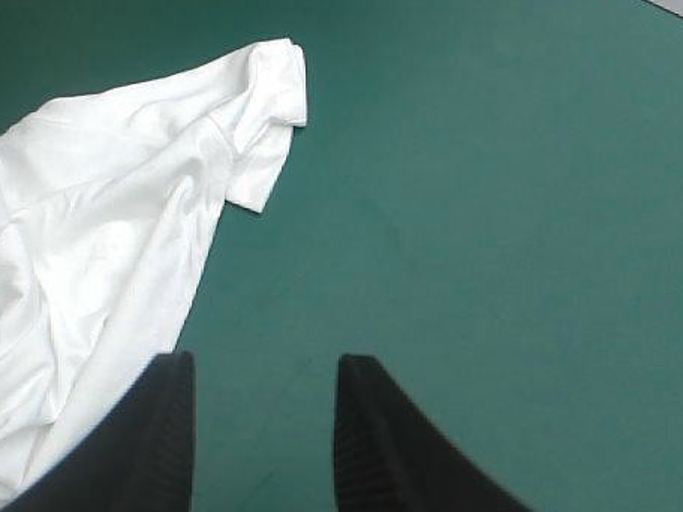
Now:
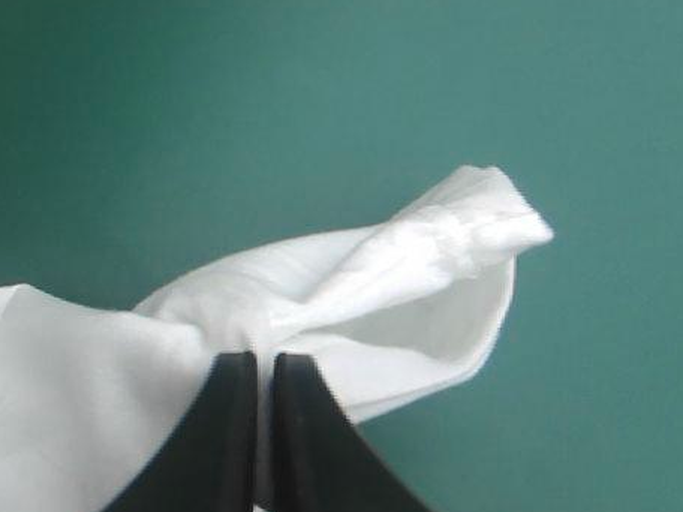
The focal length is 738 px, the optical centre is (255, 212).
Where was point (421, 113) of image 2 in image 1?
[546, 166]
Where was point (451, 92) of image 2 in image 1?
[562, 157]
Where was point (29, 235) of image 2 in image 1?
[338, 199]
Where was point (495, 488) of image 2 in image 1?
[577, 351]
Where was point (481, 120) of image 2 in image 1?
[578, 173]
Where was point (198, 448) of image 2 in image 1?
on the gripper
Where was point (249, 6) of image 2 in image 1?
[456, 103]
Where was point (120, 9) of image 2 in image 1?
[389, 97]
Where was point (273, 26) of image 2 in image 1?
[468, 114]
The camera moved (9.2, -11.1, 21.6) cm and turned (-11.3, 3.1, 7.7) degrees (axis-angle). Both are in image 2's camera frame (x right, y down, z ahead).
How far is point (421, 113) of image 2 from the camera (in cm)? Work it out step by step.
Same point in image 1: (546, 166)
Lens distortion: small
Without the rotation = (546, 166) rotated by (11.3, -3.1, -7.7) degrees = (492, -18)
Shift in y = -18 - 113 = -131 px
Pixels from centre = -18 - 212 = -230 px
Depth = (focal length · move down - pixels from centre · move ahead) / shift = (738 · (-11.1) - (-230) · 21.6) / (-131) = (-8191.8 - (-4968)) / (-131) = -3223.8 / (-131) = 24.6 cm
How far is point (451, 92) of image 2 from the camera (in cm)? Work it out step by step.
Same point in image 1: (562, 157)
Lens distortion: small
Without the rotation = (562, 157) rotated by (11.3, -3.1, -7.7) degrees = (507, -30)
Shift in y = -30 - 92 = -122 px
Pixels from centre = -30 - 212 = -242 px
Depth = (focal length · move down - pixels from centre · move ahead) / shift = (738 · (-11.1) - (-242) · 21.6) / (-122) = (-8191.8 - (-5227.2)) / (-122) = -2964.6 / (-122) = 24.3 cm
